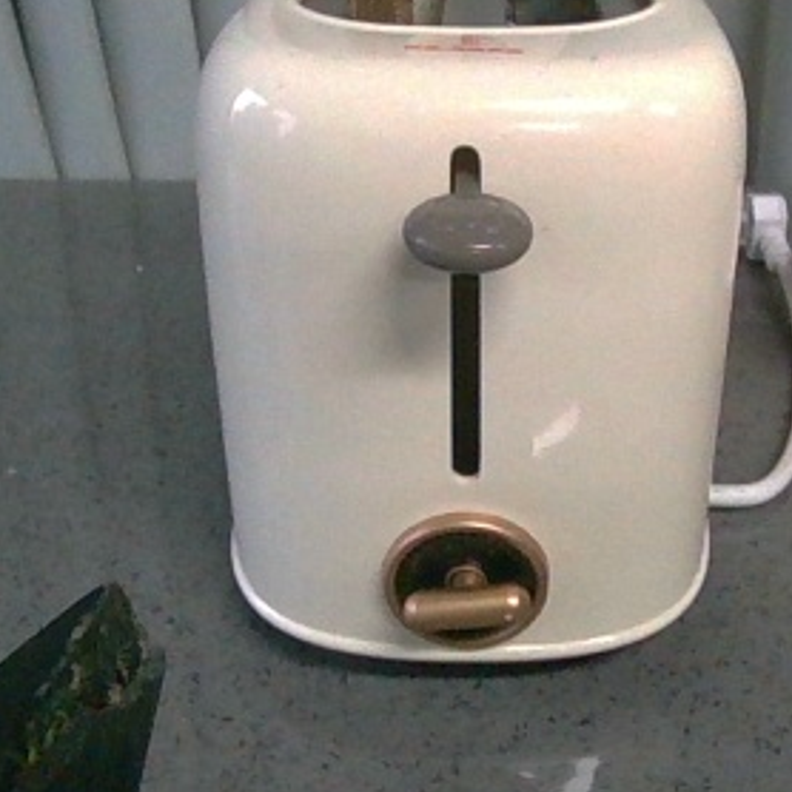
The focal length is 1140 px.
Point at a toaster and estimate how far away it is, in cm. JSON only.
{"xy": [468, 217], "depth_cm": 21.0}
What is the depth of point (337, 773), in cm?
27.3
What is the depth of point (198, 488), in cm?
37.4
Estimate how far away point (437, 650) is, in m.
0.281
